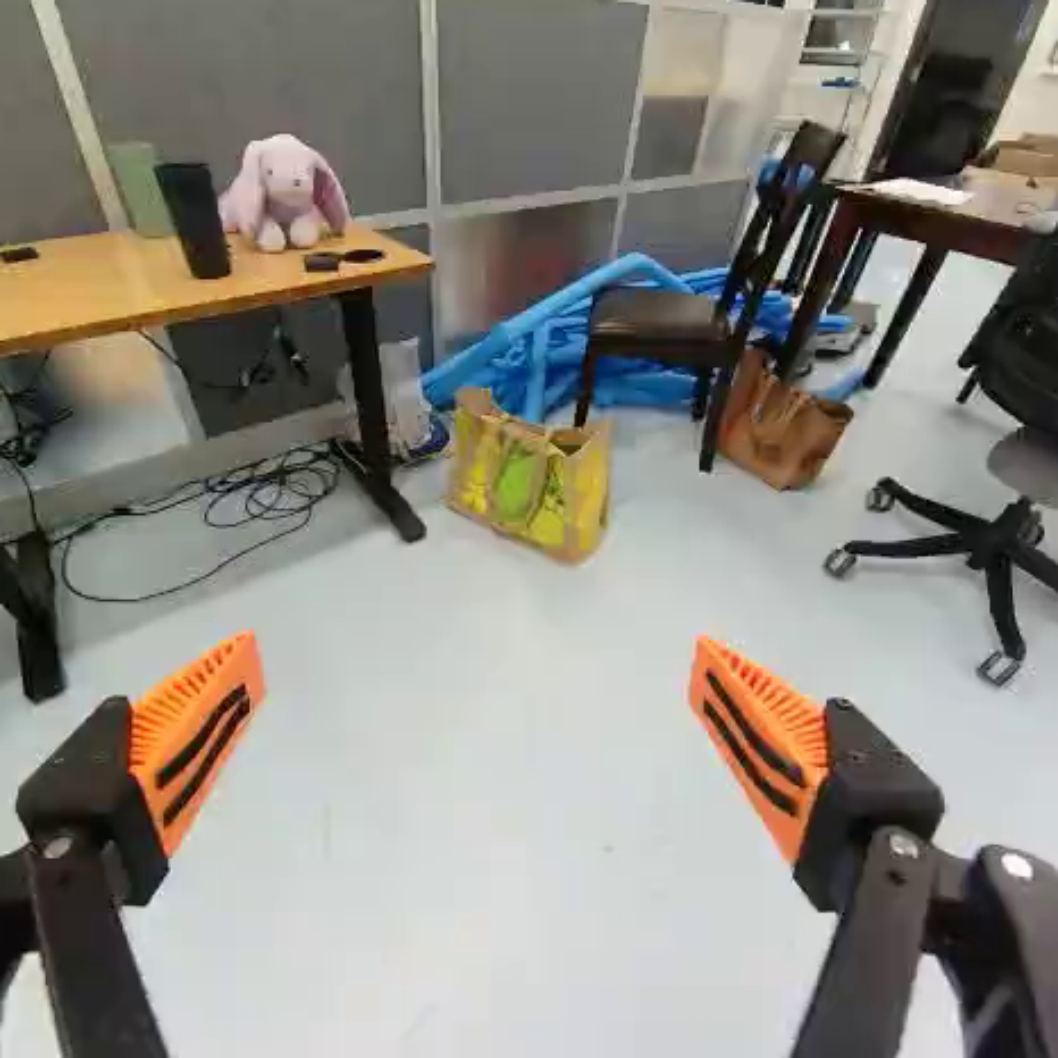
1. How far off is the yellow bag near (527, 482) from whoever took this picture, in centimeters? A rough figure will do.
I'd say 146 centimeters.
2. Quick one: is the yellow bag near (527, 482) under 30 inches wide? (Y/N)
Y
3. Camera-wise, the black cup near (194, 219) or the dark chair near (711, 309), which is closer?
It looks like the black cup is nearer.
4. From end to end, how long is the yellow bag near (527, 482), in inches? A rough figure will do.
I'd guess 18 inches.
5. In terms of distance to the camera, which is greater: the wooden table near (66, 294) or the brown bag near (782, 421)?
My answer is the brown bag.
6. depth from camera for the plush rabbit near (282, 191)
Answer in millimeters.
I'd estimate 1048 millimeters.
